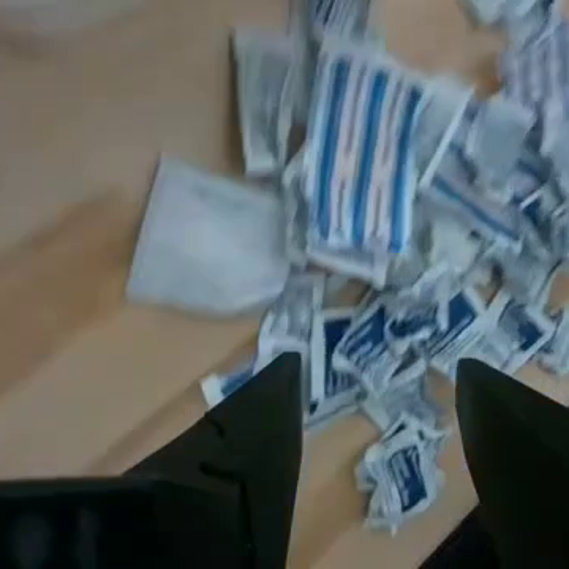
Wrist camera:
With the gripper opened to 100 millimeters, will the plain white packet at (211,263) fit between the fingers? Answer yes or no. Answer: yes
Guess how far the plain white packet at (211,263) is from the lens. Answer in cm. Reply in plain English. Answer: The camera sees the plain white packet at (211,263) at a depth of 21.6 centimeters.
